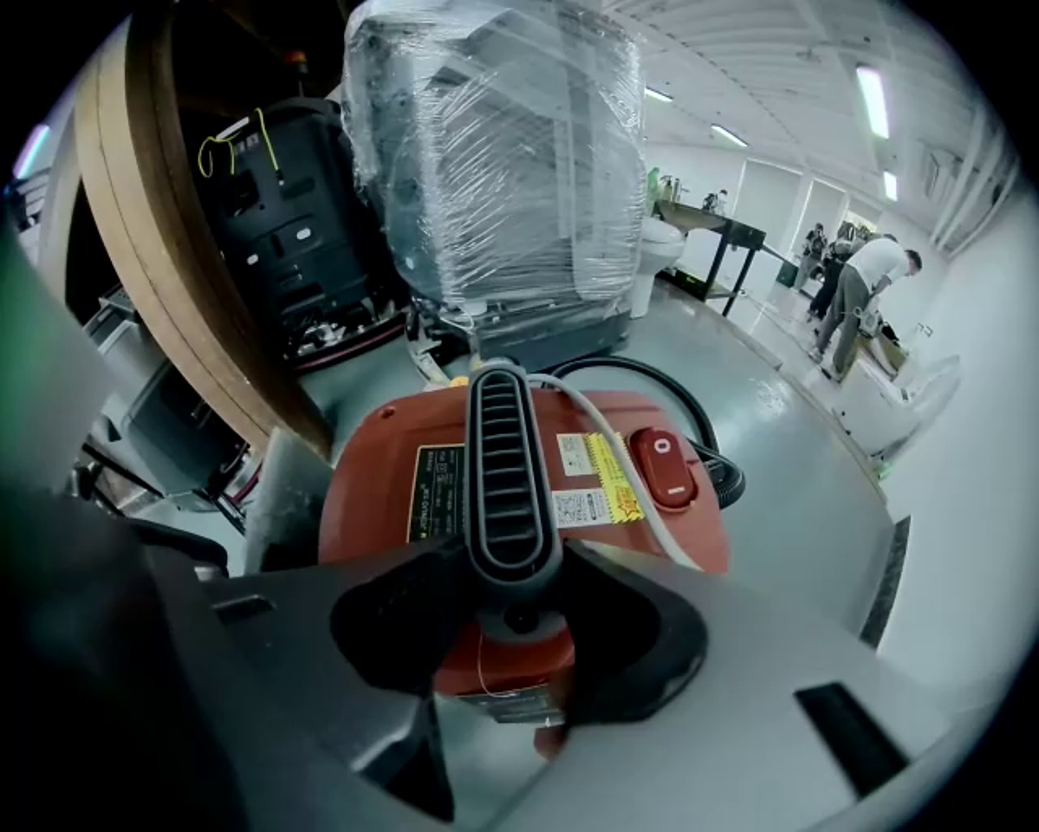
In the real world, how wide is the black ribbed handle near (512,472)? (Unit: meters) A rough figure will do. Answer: Looks like 0.03 m.
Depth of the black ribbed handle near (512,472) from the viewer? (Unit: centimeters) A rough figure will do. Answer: I'd say 10 cm.
